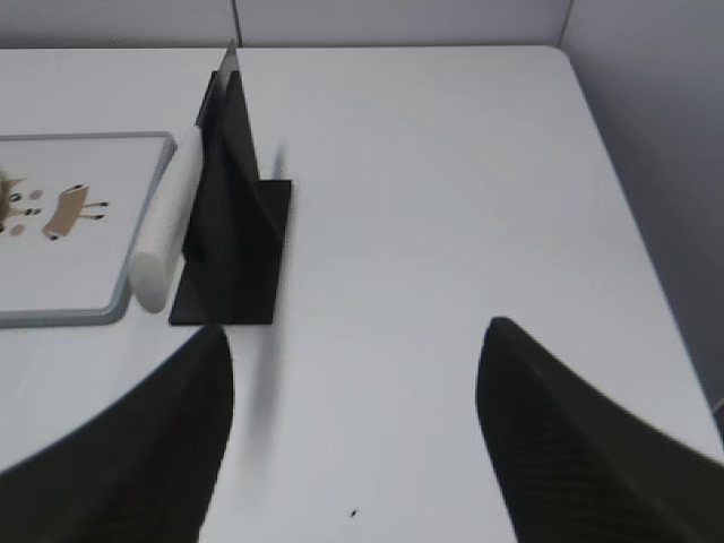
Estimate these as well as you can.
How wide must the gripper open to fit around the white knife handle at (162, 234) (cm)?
2.3 centimetres
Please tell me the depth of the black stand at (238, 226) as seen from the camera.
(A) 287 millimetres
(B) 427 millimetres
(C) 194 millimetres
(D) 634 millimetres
B
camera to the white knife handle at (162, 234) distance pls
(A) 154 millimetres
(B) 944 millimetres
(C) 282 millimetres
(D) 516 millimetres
C
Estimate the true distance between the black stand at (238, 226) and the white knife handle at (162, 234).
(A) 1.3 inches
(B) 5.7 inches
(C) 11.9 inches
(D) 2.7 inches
B
